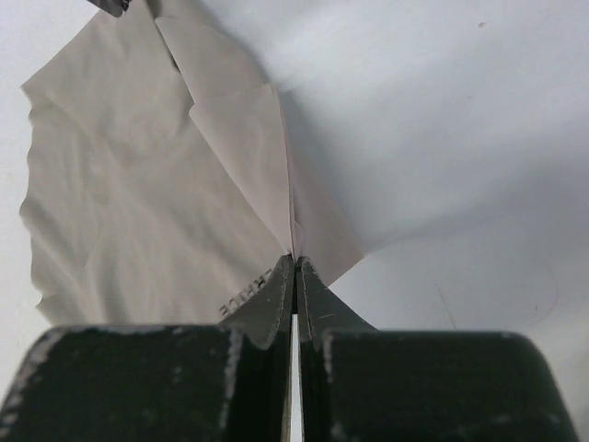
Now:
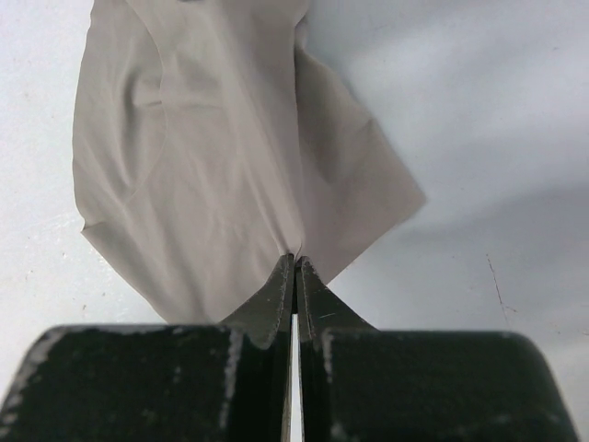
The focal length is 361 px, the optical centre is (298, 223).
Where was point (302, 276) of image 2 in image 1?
on the gripper
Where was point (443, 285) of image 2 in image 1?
[398, 320]
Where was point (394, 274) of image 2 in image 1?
hidden
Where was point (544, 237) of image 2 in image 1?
[484, 261]
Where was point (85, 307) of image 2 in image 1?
hidden
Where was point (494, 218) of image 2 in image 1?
[436, 249]
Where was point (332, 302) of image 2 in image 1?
on the gripper
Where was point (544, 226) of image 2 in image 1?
[482, 250]
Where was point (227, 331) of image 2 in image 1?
on the gripper
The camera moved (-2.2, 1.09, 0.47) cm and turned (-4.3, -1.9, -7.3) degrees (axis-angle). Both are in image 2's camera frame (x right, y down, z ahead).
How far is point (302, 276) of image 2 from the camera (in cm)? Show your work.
In image 1: it moves with the camera, so can't triangulate
Estimated depth ~ 11.7 cm
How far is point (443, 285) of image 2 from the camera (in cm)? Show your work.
In image 1: (398, 320)
Lens distortion: small
Corrected for the turn = (398, 320) rotated by (4.3, 1.9, 7.3) degrees = (398, 305)
Parallax in x = 398 - 443 = -45 px
Pixels from centre = 398 - 298 = 100 px
Depth = (focal length * move right - pixels from centre * move ahead) / parallax = (361 * (-2.2) - 100 * 0.47) / (-45) = (-794.2 - 47) / (-45) = -841.2 / (-45) = 18.7 cm
